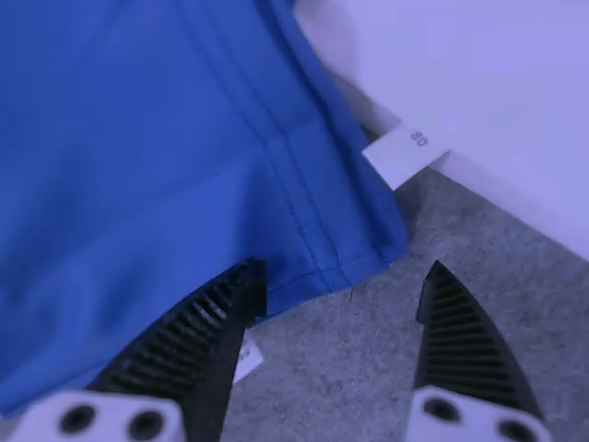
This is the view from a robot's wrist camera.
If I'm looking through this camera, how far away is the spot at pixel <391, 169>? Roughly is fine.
around 0.12 m
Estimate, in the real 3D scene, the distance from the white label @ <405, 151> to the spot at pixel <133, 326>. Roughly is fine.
around 0.11 m
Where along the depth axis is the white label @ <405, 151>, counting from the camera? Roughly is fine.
around 0.12 m
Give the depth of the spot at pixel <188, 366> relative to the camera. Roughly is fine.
around 0.09 m
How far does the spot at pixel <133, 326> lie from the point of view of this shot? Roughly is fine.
around 0.15 m
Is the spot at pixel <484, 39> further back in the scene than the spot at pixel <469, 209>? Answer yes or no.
no
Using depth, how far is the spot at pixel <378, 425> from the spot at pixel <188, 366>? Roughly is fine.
around 0.11 m
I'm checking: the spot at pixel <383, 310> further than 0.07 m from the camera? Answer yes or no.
yes
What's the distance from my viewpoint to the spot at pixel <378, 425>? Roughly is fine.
around 0.17 m
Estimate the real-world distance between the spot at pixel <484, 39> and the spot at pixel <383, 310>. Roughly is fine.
around 0.09 m
